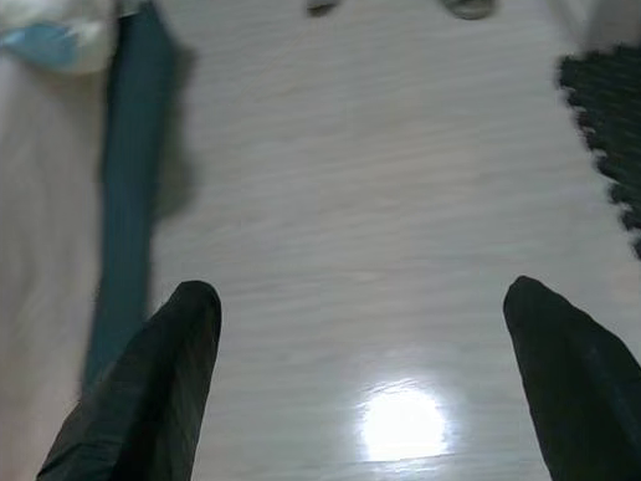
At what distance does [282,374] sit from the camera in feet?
2.883

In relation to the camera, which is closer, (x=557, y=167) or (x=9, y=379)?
(x=9, y=379)

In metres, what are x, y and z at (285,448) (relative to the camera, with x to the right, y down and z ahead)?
(-0.058, 0.336, 0.821)

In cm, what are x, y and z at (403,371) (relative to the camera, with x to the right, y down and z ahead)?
(13.7, 21.8, 84.6)

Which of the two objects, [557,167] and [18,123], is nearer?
[18,123]

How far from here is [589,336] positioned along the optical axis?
78 millimetres

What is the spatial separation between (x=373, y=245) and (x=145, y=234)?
458 millimetres

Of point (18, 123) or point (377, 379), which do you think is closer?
point (18, 123)

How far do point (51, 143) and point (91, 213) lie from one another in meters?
0.115

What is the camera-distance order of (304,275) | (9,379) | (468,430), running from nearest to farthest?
1. (9,379)
2. (468,430)
3. (304,275)

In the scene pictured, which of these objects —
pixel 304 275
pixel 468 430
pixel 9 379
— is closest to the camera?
pixel 9 379

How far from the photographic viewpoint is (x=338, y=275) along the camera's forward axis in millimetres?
950

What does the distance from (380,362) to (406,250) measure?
0.215m

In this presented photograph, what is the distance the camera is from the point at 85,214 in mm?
758

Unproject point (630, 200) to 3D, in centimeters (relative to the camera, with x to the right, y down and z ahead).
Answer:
(54.4, -7.0, 88.3)

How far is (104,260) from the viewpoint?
0.813 meters

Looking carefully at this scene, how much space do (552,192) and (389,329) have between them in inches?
15.90

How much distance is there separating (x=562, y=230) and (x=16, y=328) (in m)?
0.859

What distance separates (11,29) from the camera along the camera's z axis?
66.8 centimetres

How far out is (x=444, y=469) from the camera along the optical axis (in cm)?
75.9

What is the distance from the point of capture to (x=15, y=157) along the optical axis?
2.123 feet

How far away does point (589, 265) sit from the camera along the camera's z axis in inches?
34.06

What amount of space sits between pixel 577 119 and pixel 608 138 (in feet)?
0.255
